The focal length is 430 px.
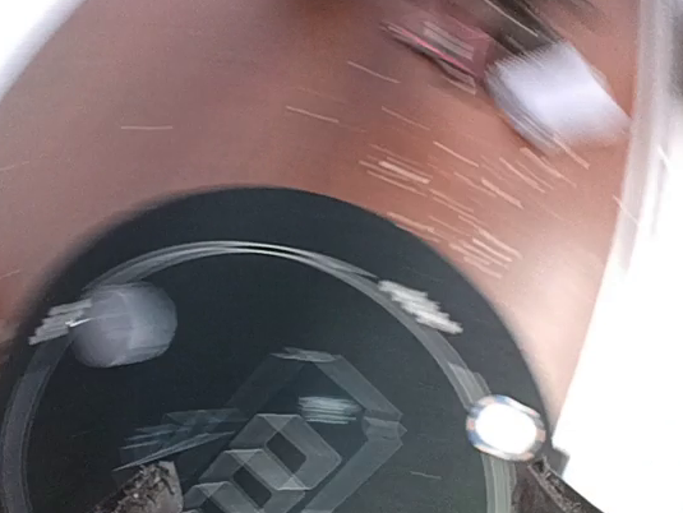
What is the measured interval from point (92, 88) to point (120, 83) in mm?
36

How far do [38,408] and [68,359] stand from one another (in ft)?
0.177

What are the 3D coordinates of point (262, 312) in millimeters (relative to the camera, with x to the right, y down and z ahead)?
(-55, 38, 292)

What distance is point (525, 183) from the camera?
31.1cm

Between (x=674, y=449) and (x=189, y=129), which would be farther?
(x=189, y=129)

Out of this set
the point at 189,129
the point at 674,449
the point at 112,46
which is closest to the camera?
the point at 674,449

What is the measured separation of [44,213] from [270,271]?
0.765 ft

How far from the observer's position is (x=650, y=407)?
0.253 metres

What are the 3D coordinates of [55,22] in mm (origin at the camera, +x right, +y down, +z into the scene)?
(-368, -307, 416)

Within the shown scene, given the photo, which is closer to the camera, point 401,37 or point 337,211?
point 337,211

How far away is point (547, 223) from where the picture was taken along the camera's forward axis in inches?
11.82

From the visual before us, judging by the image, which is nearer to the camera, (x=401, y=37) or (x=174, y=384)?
(x=174, y=384)

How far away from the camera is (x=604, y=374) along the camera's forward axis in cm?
26.5

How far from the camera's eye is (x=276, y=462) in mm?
262

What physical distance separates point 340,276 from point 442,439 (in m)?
0.131

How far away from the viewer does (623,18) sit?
0.362 metres

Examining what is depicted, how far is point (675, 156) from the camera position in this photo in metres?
0.311

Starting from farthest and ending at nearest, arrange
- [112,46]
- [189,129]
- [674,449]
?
1. [112,46]
2. [189,129]
3. [674,449]

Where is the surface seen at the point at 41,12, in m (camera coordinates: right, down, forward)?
(-0.395, -0.328, 0.411)

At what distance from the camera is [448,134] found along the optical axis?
0.326 metres

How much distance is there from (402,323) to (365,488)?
11.4 centimetres

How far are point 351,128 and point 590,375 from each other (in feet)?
0.861

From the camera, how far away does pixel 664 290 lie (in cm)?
27.8
